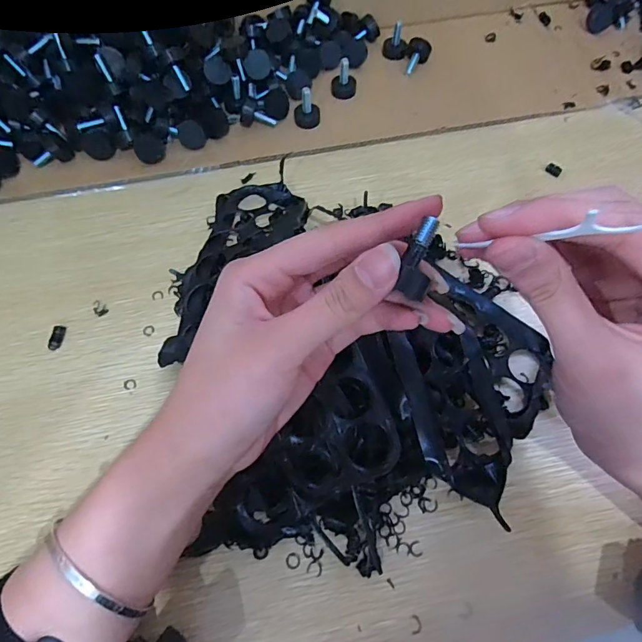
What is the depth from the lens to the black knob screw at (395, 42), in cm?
46.9
